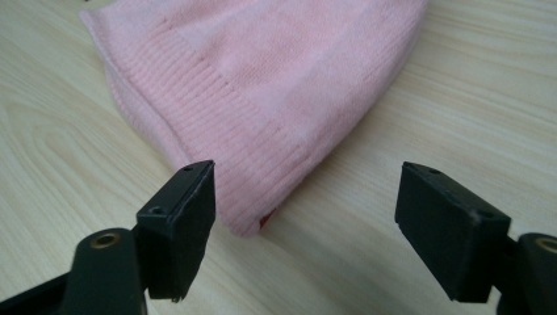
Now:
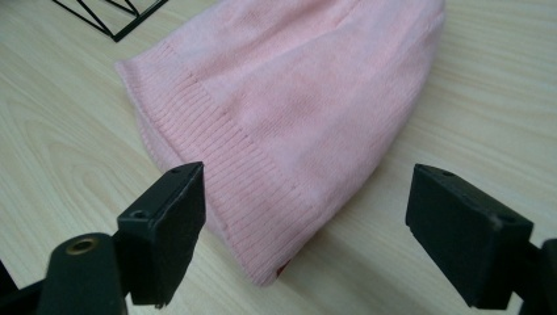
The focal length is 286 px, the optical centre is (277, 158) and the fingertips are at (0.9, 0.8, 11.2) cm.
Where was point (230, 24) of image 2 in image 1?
out of view
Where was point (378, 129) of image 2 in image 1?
[373, 61]
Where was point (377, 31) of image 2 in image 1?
out of view
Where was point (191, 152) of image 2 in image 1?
[165, 102]
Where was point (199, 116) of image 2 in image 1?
[173, 63]
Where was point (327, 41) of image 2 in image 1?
out of view
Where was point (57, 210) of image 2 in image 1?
[14, 174]
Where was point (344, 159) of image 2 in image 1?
[335, 94]
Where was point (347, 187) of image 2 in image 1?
[339, 123]
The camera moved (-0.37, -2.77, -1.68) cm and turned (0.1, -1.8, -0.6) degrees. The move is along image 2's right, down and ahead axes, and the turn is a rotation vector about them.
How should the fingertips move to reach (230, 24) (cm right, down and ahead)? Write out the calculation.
Same point in image 1: out of view, so can't triangulate
Depth by eye ≈ 20.0 cm
Right of the camera = (x - centre x) * depth / focal length = (230 - 277) * 20.0 / 286 = -3.3 cm
Down from the camera = (y - centre y) * depth / focal length = (24 - 158) * 20.0 / 286 = -9.4 cm
From the fingertips = (right, down, depth) - fingertips = (-3.3, -9.4, 20.0) - (0.9, 0.8, 11.2) = (-4.2, -10.2, 8.8) cm
Would the fingertips close on that exact spot? no
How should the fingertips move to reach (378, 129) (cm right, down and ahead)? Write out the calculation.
Same point in image 1: (373, 61)
Lens distortion: small
Corrected for the turn = (373, 61) rotated by (-0.1, 1.8, 0.6) degrees = (384, 62)
Parallax in y = 62 - 129 = -67 px
Pixels from centre = 62 - 158 = -96 px
Depth = (focal length * move down - pixels from centre * move ahead) / parallax = (286 * (-2.77) - (-96) * (-1.68)) / (-67) = (-792.22 - 161.28) / (-67) = -953.5 / (-67) = 14.2 cm
Right of the camera = (x - centre x) * depth / focal length = (378 - 277) * 14.2 / 286 = 5.0 cm
Down from the camera = (y - centre y) * depth / focal length = (129 - 158) * 14.2 / 286 = -1.4 cm
From the fingertips = (right, down, depth) - fingertips = (5.0, -1.4, 14.2) - (0.9, 0.8, 11.2) = (4.1, -2.2, 3.0) cm
Would the fingertips close on that exact spot? no
